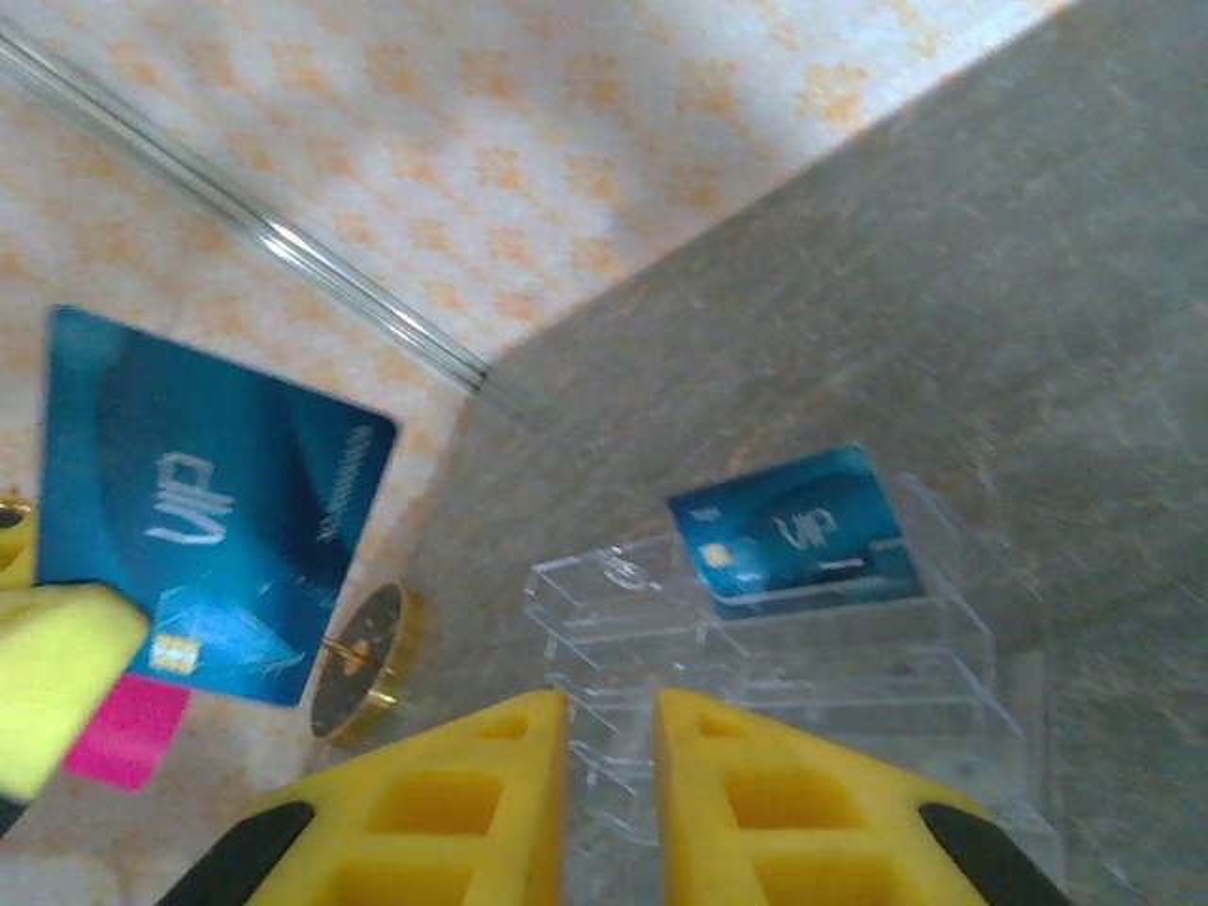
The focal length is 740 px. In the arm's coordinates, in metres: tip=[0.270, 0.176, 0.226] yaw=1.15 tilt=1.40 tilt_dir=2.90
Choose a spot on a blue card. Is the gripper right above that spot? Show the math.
Blue card: at (189, 510)
Spot straight below the gripper: below the picture
Offset right in the picture: about -0.056 m
Offset up in the picture: about 0.043 m
Picture right, in the arm's axes = (cos(yaw), sin(yaw)) = (cos(1.15), sin(1.15)) = (0.408, 0.913)
Picture up, in the arm's axes = (-sin(yaw), cos(yaw)) = (-0.913, 0.408)
Move = offset right * picture right + offset up * picture up = -0.056 * (0.408, 0.913) + 0.043 * (-0.913, 0.408) = (-0.062, -0.034) m
Target = tip + move = (0.270, 0.176) + (-0.062, -0.034) = (0.208, 0.142) m
Length of the move = sqrt((-0.062)^2 + (-0.034)^2) = 0.071 m
Lined up (within 0.02 m)? 0.071 >= 0.02, so no
